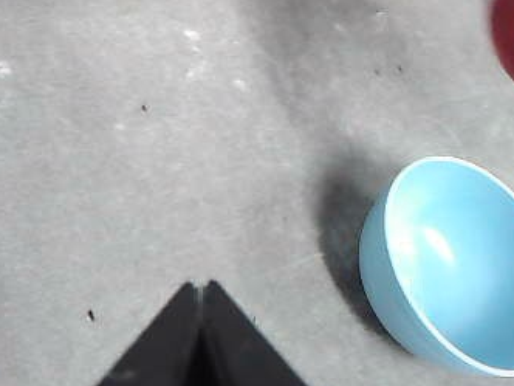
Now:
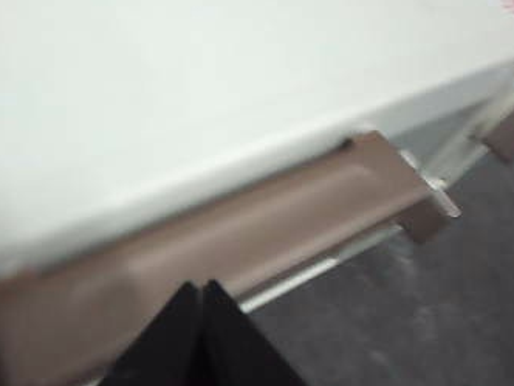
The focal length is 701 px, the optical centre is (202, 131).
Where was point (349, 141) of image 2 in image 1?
out of view
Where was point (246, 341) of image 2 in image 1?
on the gripper
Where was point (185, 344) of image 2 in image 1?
on the gripper
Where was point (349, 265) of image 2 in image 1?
out of view
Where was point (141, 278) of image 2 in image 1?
out of view
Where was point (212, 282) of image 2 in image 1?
on the gripper
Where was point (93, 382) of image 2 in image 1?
on the gripper
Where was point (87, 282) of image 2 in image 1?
out of view
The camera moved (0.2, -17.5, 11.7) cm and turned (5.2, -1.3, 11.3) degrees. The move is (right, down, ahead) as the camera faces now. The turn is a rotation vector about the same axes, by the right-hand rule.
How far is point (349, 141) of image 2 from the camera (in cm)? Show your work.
Same point in image 1: out of view, so can't triangulate
Depth by eye ≈ 21.2 cm
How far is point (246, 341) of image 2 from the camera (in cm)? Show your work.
Same point in image 1: it moves with the camera, so can't triangulate
Depth by eye ≈ 9.5 cm
